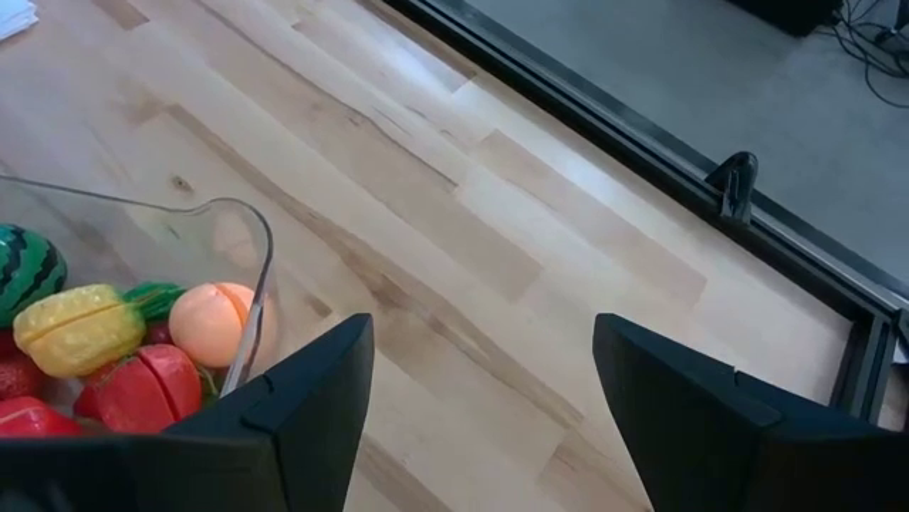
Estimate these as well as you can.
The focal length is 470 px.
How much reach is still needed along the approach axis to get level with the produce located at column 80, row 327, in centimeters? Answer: 12.0
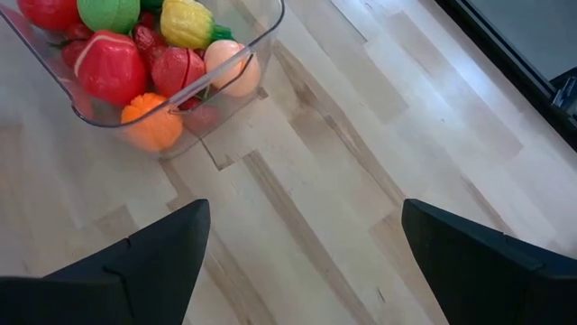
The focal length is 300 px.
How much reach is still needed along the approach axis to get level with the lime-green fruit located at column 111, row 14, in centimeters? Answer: 19.8
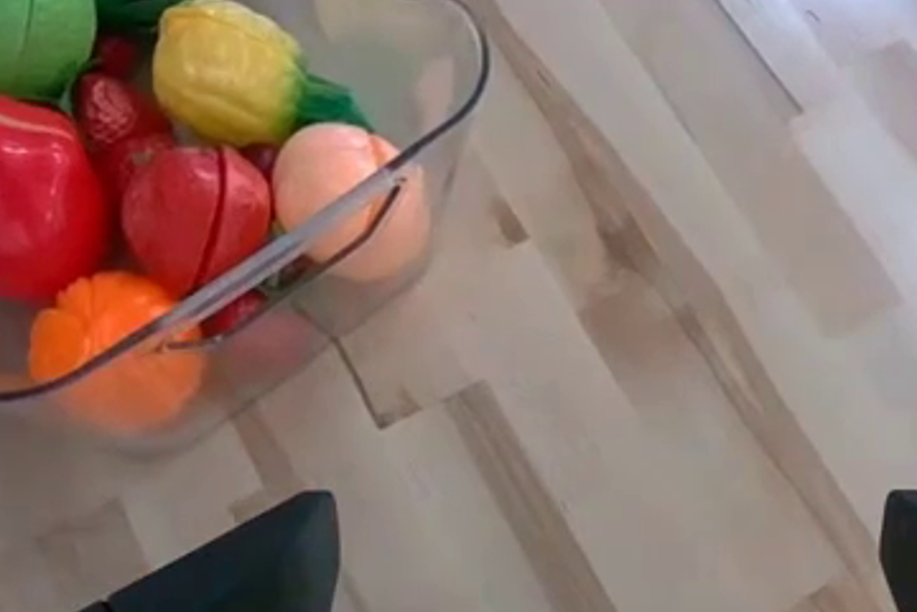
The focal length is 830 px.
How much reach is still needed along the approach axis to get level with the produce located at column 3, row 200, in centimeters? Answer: 15.5
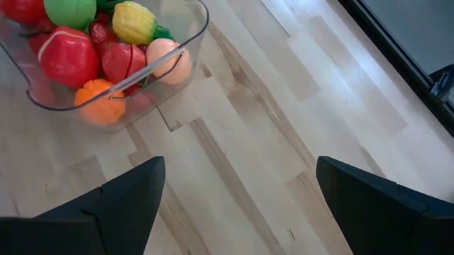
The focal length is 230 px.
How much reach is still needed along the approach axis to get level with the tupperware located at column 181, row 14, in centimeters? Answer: 28.6
